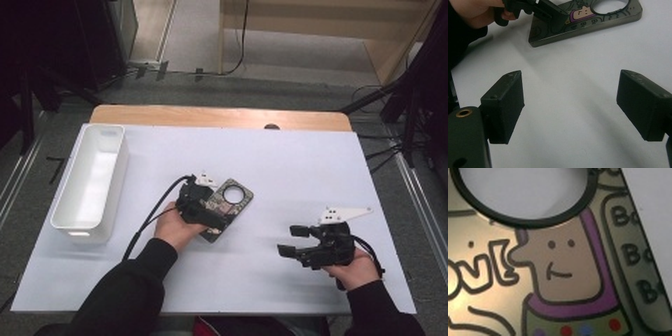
Input: how far apart the phone case at (539, 286) and the spot at pixel (645, 199)
In metres, please. Reply in plain English.
Output: Straight-line distance, the phone case at (539, 286) to the spot at pixel (645, 199): 0.070 meters.
Input: What's the distance from my viewpoint to the phone case at (539, 286)? In metres, please. Use a full sentence.
Output: The distance from the camera to the phone case at (539, 286) comes out to 0.103 meters.
Input: Let me know the depth of the spot at pixel (571, 300). In metres, please. Use a full sentence.
Output: The range from the camera to the spot at pixel (571, 300) is 0.104 meters.
